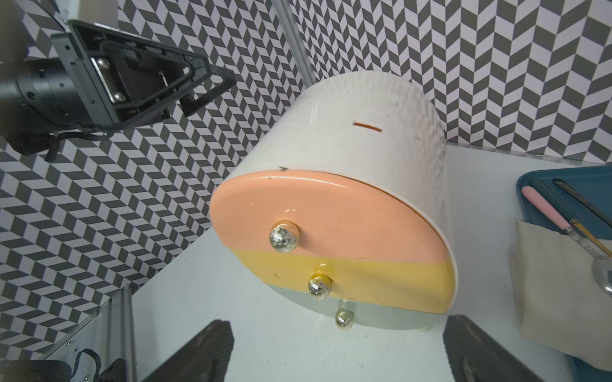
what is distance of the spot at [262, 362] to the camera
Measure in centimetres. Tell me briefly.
The camera sees the spot at [262, 362] at a depth of 31.1 cm.

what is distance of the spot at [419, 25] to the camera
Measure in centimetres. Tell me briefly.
The camera sees the spot at [419, 25] at a depth of 39.3 cm.

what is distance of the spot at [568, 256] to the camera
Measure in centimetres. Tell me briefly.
The camera sees the spot at [568, 256] at a depth of 24.1 cm.

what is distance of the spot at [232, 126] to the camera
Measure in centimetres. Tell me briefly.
The camera sees the spot at [232, 126] at a depth of 65.4 cm.

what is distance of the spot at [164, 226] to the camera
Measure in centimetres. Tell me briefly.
The camera sees the spot at [164, 226] at a depth of 61.4 cm.

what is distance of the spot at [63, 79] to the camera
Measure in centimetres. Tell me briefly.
The camera sees the spot at [63, 79] at a depth of 18.7 cm.

